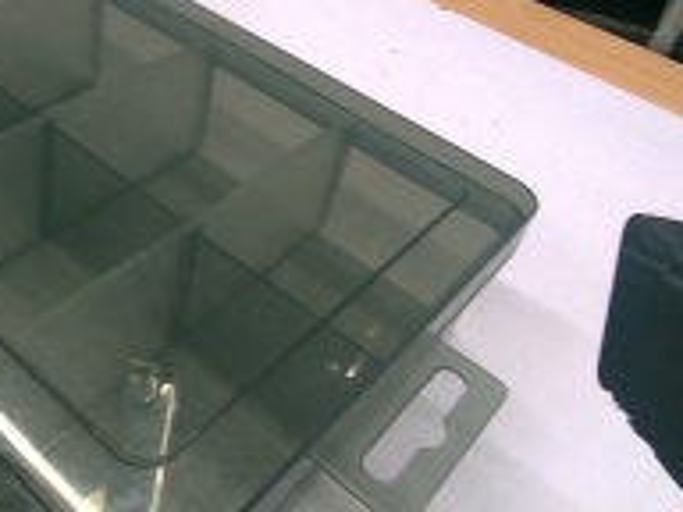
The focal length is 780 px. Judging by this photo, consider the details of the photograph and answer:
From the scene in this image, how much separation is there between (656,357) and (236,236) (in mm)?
94

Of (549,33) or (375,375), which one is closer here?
(375,375)

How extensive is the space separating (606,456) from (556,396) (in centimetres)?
1.8

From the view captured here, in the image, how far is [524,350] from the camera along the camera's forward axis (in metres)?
0.22

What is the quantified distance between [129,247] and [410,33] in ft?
0.67

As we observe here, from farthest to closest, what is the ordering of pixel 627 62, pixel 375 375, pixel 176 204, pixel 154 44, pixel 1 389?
1. pixel 627 62
2. pixel 154 44
3. pixel 176 204
4. pixel 375 375
5. pixel 1 389

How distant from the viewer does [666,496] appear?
0.20m

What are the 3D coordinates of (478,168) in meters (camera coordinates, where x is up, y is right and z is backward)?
(0.022, 0.033, -0.202)

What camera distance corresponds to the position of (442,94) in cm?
30.9

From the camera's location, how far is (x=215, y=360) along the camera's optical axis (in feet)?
0.44

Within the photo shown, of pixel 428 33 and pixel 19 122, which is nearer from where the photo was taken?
pixel 19 122

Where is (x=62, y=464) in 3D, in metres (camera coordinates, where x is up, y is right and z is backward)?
(-0.030, -0.040, -0.108)

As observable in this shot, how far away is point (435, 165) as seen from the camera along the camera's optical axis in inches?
7.76

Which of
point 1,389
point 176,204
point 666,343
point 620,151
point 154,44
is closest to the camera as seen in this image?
point 666,343

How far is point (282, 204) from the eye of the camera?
0.18 m

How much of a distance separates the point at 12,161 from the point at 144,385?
0.256 ft

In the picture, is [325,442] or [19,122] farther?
[19,122]

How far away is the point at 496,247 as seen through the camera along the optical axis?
18.0 centimetres

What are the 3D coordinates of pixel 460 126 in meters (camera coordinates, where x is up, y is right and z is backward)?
(0.048, 0.042, -0.294)

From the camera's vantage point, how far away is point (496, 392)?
6.43 inches

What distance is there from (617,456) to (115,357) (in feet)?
0.44

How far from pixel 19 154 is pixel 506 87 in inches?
8.35

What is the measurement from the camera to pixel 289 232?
171 millimetres
